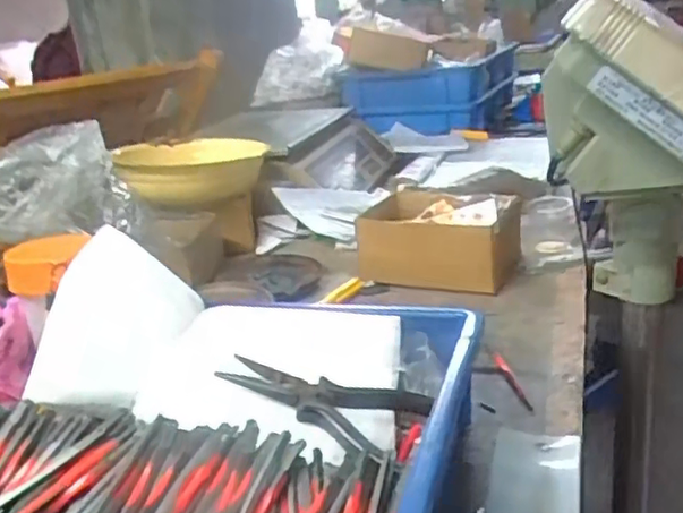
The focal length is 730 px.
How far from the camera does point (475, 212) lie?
2.544 ft

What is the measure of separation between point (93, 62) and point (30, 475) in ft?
4.009

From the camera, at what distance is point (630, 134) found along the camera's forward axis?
1.615 ft

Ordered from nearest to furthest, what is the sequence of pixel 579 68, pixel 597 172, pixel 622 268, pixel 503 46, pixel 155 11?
1. pixel 579 68
2. pixel 597 172
3. pixel 622 268
4. pixel 155 11
5. pixel 503 46

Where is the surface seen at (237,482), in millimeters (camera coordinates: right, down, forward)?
(-54, 116, 372)

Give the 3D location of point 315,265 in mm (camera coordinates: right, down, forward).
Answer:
(-29, 10, 798)

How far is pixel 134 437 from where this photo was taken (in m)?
0.415

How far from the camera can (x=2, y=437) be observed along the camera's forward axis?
0.431 m

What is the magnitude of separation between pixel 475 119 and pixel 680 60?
0.987m

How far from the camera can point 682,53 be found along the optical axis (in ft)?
1.480

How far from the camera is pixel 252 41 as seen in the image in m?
1.395

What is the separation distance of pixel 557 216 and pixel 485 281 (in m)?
0.140

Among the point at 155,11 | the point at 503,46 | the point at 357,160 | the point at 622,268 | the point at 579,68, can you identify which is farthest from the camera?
the point at 503,46

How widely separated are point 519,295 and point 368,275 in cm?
16.1

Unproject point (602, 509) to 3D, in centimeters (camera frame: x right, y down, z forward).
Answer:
(45.1, 43.7, 125.7)

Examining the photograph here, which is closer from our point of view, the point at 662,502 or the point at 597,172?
the point at 597,172

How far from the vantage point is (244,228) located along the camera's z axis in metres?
0.889

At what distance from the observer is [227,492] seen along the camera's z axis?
0.367m

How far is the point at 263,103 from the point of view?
1.427 m

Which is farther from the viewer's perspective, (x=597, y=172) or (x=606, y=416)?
(x=606, y=416)

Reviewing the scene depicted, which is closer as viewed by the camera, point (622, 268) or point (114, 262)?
point (114, 262)

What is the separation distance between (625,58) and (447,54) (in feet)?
3.313

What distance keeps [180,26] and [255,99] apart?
0.640ft
